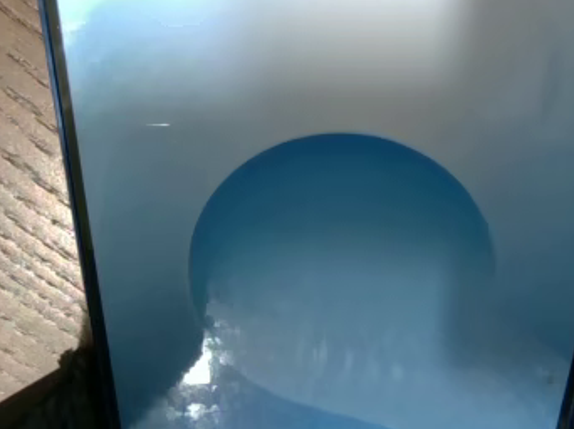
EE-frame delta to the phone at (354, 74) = 4 mm right / 57 mm up / 2 mm back
